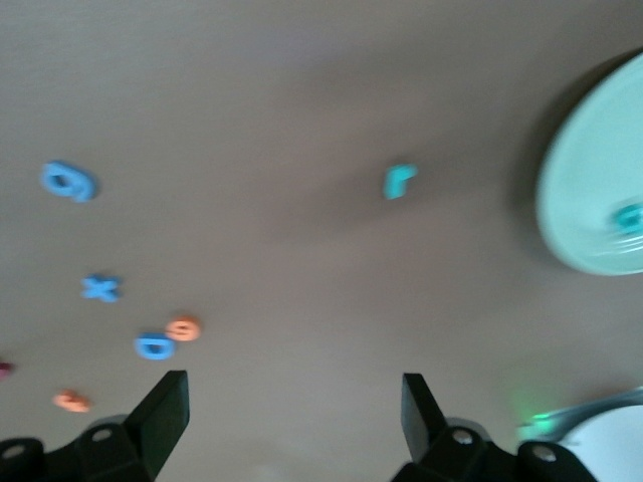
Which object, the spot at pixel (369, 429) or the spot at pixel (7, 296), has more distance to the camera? The spot at pixel (369, 429)
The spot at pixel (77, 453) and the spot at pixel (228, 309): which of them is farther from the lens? The spot at pixel (228, 309)
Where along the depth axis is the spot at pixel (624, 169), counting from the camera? 319 mm
